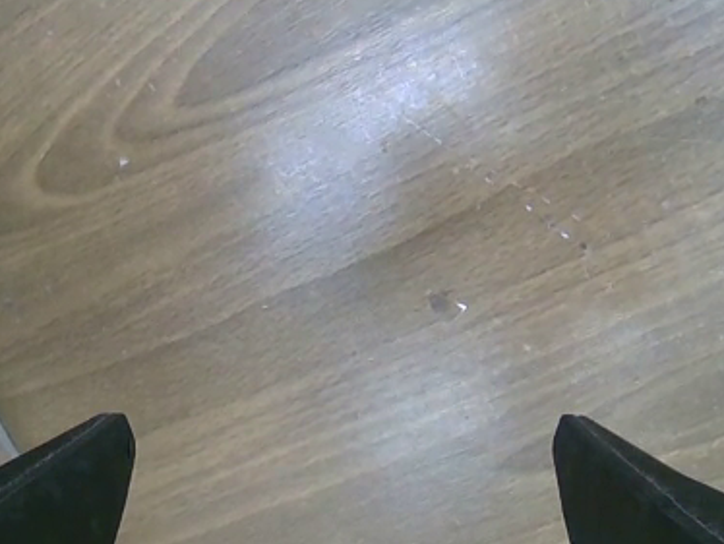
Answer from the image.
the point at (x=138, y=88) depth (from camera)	233 mm
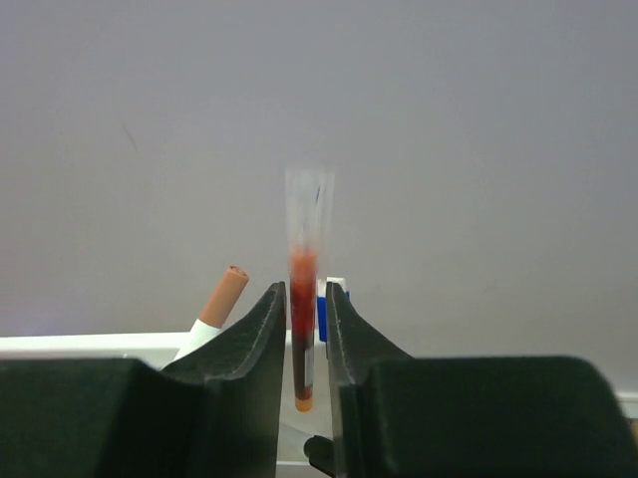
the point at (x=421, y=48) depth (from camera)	193 mm
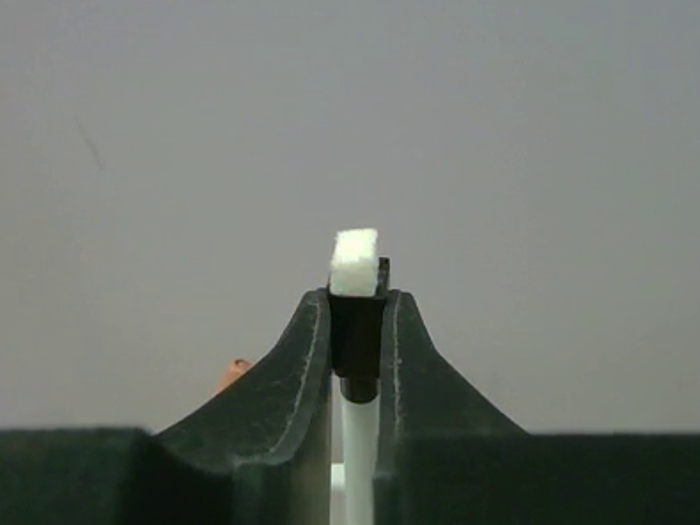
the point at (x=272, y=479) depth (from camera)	71 mm
